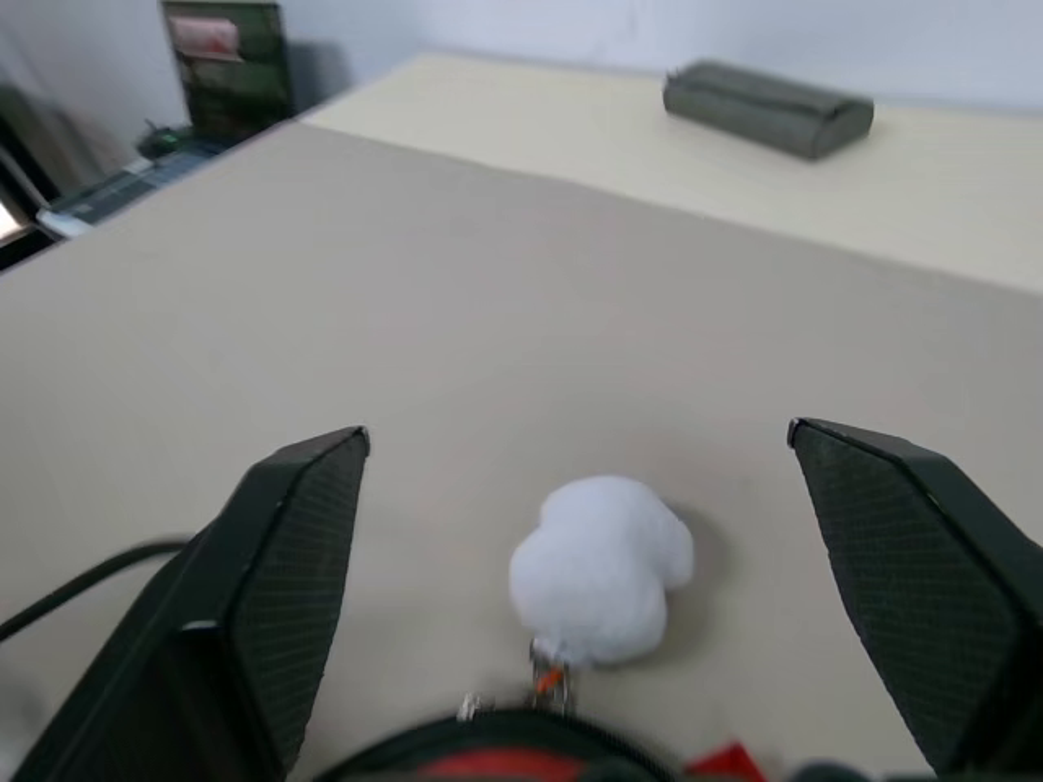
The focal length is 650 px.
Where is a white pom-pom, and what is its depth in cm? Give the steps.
Pixel: (603, 557)
Edges: (528, 536), (665, 605)
Span in pixels = √((665 − 528)² + (605 − 536)²) = 153 px
True span ≈ 5.3 cm
Depth = focal length × true span / span in pixels = 650 × 5.3 / 153 = 22.5 cm
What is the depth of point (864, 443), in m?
0.086
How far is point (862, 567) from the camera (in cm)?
8.4
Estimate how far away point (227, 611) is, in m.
0.059
